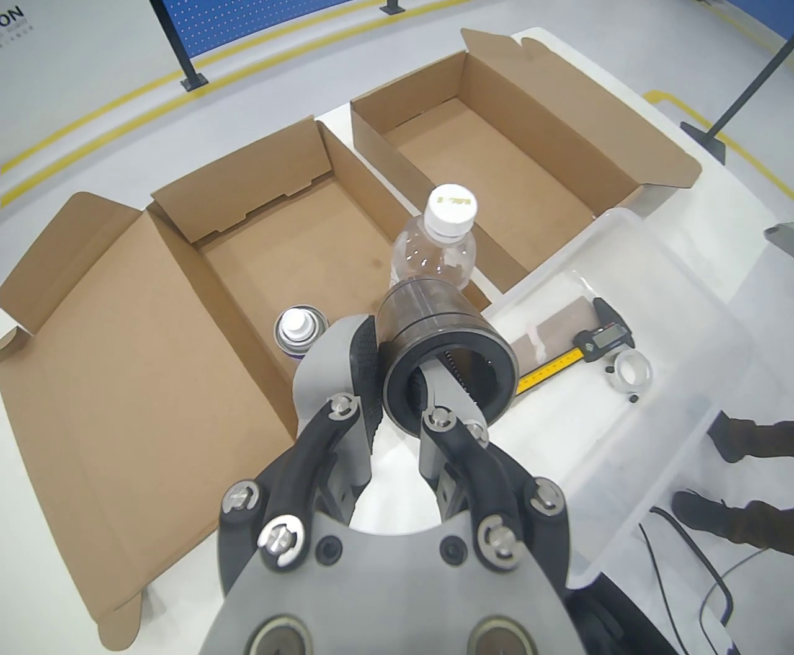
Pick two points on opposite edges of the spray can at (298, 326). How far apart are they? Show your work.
True size ≈ 4.2 cm
Opposite edges: (280, 349), (314, 308)
Size in pixels = √((314 − 280)² + (349 − 308)²) = 53 px
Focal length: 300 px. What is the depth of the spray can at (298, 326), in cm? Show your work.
Distance from the camera = focal length × true size / size in pixels = 300 × 4.2 / 53 = 23.8 cm
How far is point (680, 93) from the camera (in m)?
1.711
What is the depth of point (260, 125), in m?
1.536
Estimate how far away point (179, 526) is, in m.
0.243
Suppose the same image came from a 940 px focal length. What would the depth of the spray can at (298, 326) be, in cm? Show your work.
Distance from the camera = focal length × true size / size in pixels = 940 × 4.2 / 53 = 74.5 cm
